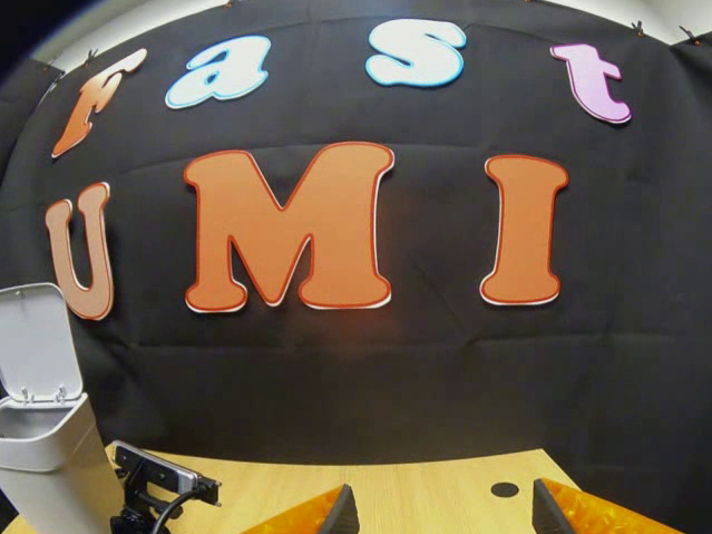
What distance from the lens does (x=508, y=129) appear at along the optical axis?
569mm

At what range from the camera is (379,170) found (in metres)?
0.569

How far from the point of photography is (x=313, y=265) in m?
0.565

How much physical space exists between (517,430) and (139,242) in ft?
2.757

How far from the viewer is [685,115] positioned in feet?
1.556

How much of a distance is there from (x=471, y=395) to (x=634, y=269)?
1.415 feet

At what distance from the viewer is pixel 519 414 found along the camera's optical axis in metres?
0.572

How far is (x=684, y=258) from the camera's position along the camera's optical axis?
18.91 inches

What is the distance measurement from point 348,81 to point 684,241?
73.7 centimetres

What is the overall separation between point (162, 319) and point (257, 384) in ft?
0.744

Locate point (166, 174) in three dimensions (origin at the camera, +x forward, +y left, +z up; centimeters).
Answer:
(59.8, 36.8, 21.4)

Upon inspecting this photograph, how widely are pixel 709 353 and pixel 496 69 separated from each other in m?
0.768

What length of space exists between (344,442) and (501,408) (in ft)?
1.009

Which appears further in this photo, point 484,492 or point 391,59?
point 391,59

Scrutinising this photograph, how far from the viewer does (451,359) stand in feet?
1.866

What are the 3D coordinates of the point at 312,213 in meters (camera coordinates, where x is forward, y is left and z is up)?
(0.568, 0.071, 0.098)

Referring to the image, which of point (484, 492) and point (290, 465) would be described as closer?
point (484, 492)

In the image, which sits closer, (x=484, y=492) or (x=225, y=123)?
(x=484, y=492)

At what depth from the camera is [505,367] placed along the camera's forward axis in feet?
1.857

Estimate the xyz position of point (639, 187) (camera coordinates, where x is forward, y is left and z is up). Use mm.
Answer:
(548, -551, 219)

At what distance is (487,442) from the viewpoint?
58.0 centimetres
